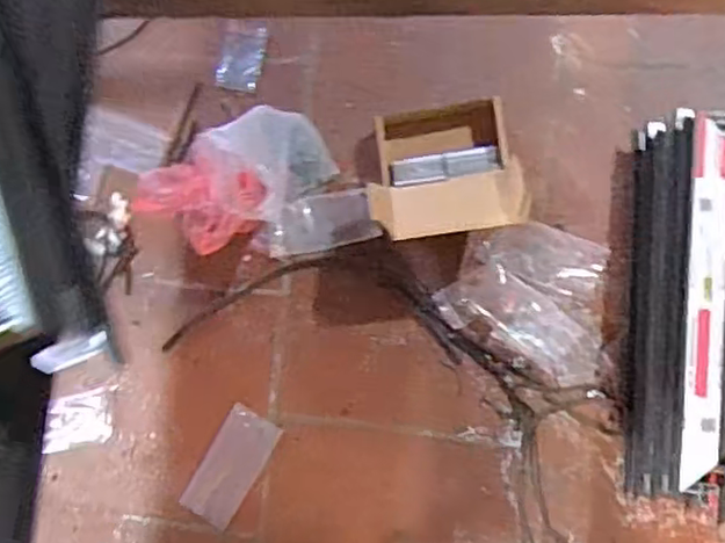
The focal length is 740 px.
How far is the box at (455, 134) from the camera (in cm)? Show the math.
Endpoints: (366, 193), (522, 166)
Real size ≈ 24.9 cm
Apparent size = √((522 - 366)² + (193 - 166)²) = 158 px
Depth = focal length × real size / apparent size = 740 × 24.9 / 158 = 116.6 cm
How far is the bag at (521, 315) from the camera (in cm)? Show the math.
Endpoints: (432, 298), (604, 298)
Real size ≈ 27.3 cm
Apparent size = 604 - 432 = 172 px
Depth = focal length × real size / apparent size = 740 × 27.3 / 172 = 117.5 cm
